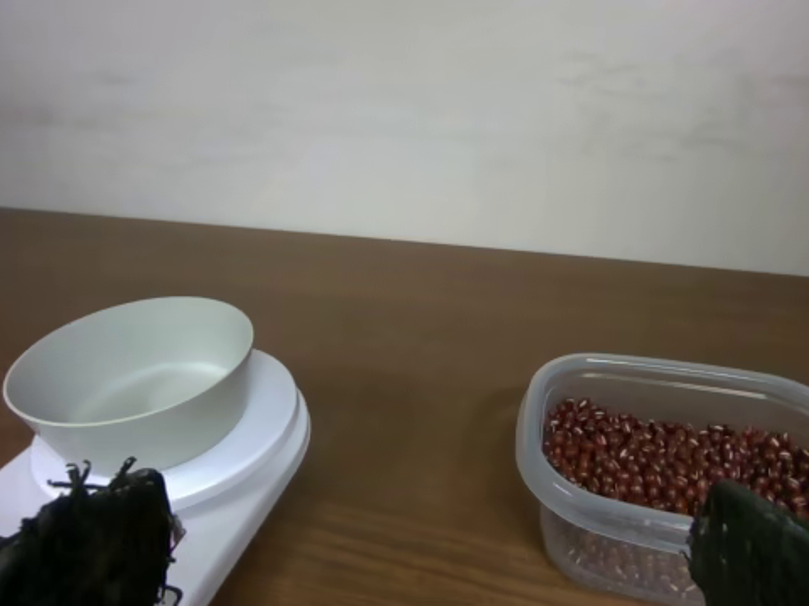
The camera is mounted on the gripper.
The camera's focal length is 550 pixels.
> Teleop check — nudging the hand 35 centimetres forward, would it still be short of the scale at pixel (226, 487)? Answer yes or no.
no
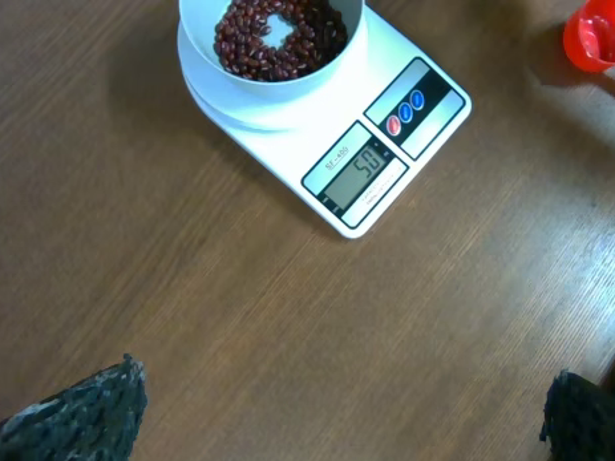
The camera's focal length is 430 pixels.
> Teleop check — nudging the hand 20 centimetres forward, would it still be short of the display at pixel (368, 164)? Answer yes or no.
yes
